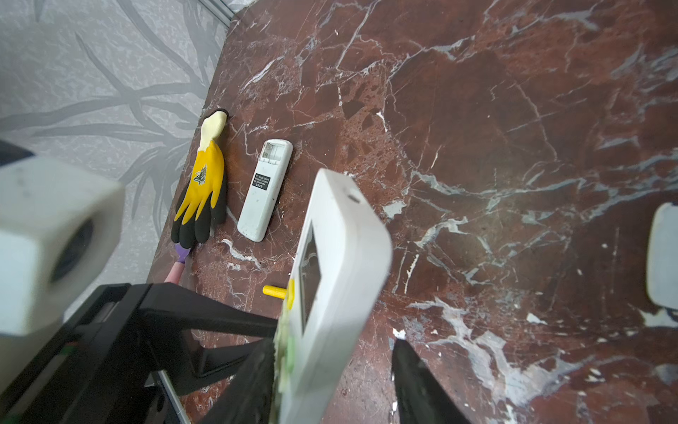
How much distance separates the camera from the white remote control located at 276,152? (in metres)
0.333 metres.
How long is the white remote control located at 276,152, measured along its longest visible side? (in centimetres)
13.3 centimetres.
